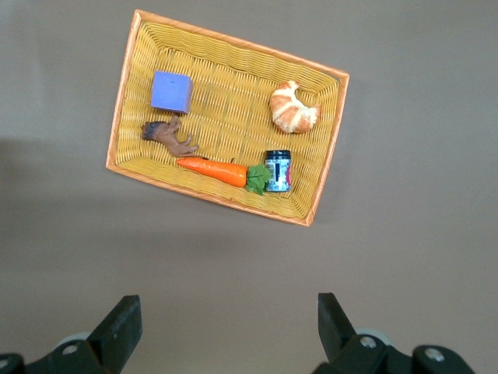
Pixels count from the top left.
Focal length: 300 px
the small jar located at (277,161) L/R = right
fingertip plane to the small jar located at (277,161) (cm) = 41
